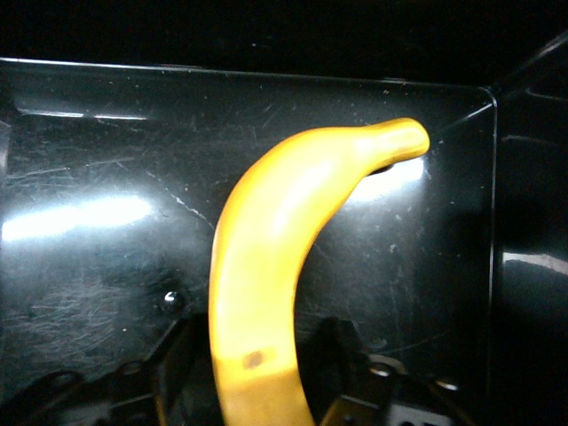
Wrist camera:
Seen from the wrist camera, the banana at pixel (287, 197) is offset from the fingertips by 1.0 centimeters to the right.
